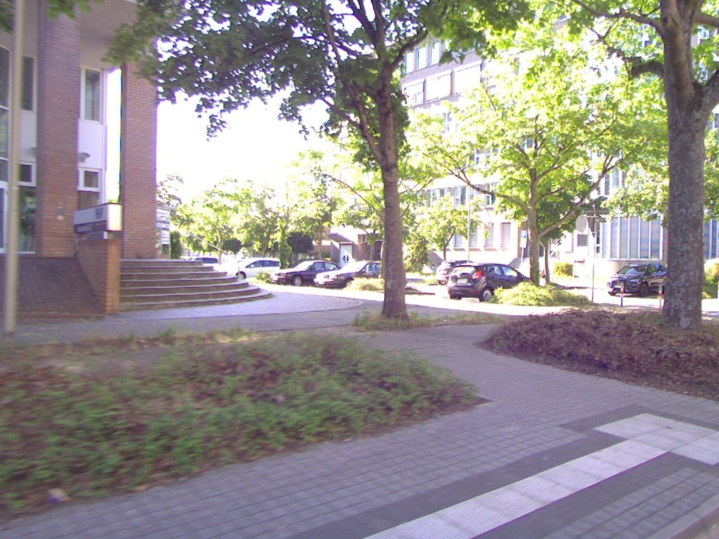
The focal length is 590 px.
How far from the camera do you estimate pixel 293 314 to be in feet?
40.1

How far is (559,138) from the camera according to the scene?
63.3 feet

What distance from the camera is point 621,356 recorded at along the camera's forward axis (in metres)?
6.89

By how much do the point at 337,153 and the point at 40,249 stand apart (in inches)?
614

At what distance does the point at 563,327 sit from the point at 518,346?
2.19 feet

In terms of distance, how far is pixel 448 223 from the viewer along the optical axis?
1627 inches

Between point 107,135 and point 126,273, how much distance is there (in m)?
11.6

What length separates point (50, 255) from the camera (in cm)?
1454

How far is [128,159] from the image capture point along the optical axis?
18513 millimetres

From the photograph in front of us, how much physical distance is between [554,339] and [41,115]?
13.2m

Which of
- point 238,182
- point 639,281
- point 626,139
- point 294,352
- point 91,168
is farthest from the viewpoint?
point 238,182

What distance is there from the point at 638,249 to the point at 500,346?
124 feet

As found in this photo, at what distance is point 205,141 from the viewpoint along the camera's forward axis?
39.0 ft

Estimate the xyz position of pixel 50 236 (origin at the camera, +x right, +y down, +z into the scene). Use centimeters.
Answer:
(-744, -77, 1454)

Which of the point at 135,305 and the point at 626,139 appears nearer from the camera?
the point at 135,305

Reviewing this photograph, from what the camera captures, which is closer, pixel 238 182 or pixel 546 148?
pixel 546 148

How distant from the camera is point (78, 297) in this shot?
1223cm

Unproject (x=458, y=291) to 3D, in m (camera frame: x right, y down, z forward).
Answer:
(3.56, 0.75, 21.03)

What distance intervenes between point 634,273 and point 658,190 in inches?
167

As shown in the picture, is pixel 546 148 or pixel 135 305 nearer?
pixel 135 305

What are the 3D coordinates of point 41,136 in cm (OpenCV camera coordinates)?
(-770, -309, 1458)

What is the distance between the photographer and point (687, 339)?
284 inches

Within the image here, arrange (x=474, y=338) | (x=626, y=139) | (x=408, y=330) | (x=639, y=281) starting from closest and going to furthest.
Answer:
(x=474, y=338) → (x=408, y=330) → (x=626, y=139) → (x=639, y=281)
